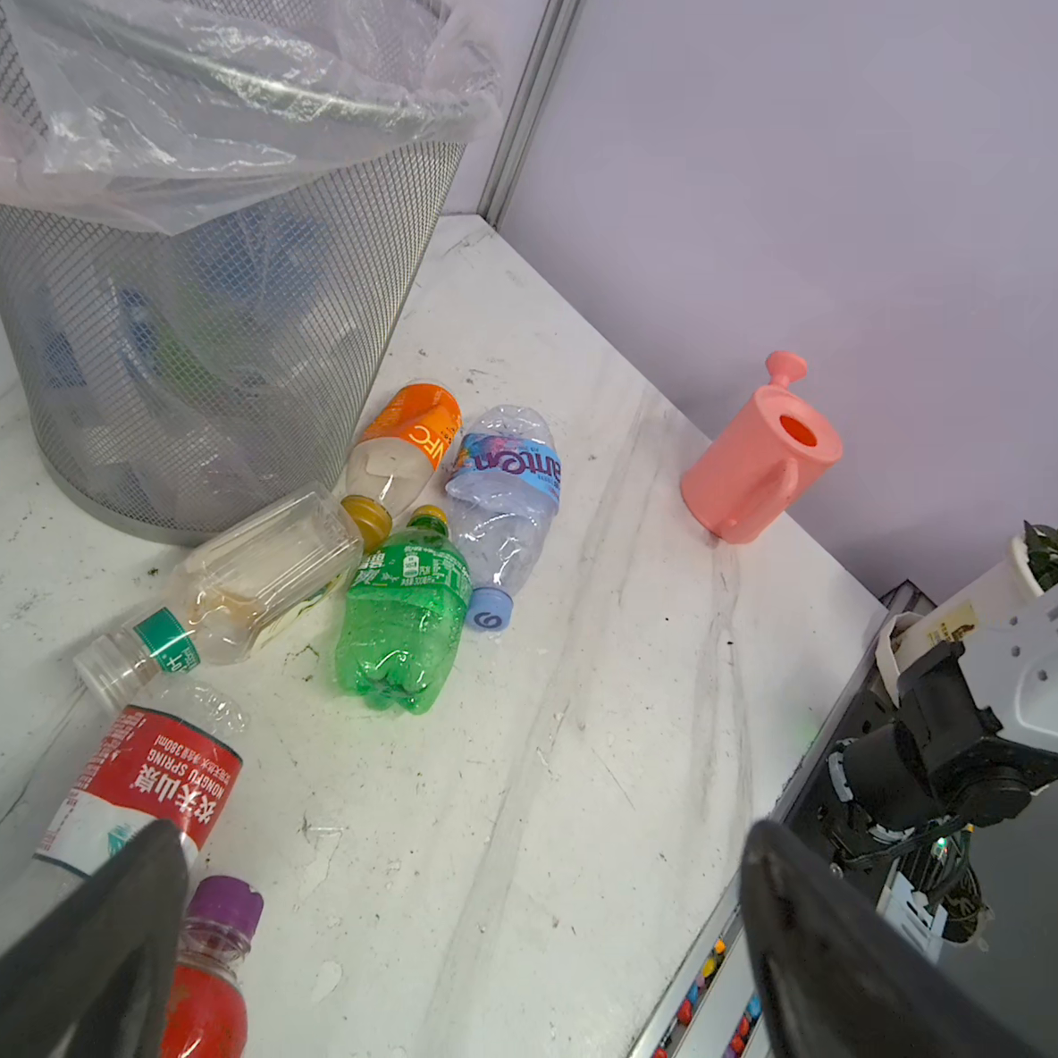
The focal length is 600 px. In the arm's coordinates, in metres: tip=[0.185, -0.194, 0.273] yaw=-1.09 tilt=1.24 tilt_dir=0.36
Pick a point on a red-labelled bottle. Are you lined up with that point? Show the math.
Red-labelled bottle: at (156, 785)
Spot straight below the gripper: (266, 1033)
Offset right in the image ≈ -0.070 m
Offset up in the image ≈ 0.074 m
Image right, in the arm's axes = (cos(yaw), sin(yaw)) = (cos(-1.09), sin(-1.09)) = (0.462, -0.887)
Image up, in the arm's axes = (-sin(yaw), cos(yaw)) = (0.887, 0.462)
Move = offset right × image right + offset up × image up = -0.070 × (0.462, -0.887) + 0.074 × (0.887, 0.462) = (0.033, 0.096) m
Goal = tip + move = (0.185, -0.194) + (0.033, 0.096) = (0.218, -0.098) m
Distance to move = √(0.033² + 0.096²) = 0.102 m
Lined up (within 0.02 m)? 0.102 ≥ 0.02, so no
